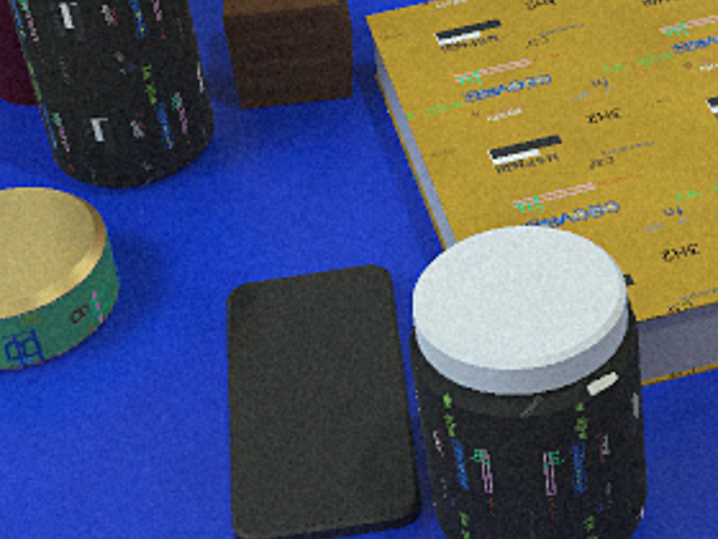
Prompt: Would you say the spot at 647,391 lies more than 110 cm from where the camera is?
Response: nope

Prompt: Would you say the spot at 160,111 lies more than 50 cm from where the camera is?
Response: yep

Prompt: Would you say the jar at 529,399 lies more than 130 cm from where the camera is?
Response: nope

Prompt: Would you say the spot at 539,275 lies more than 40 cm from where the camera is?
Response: yep

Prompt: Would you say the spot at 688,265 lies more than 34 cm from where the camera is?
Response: yep

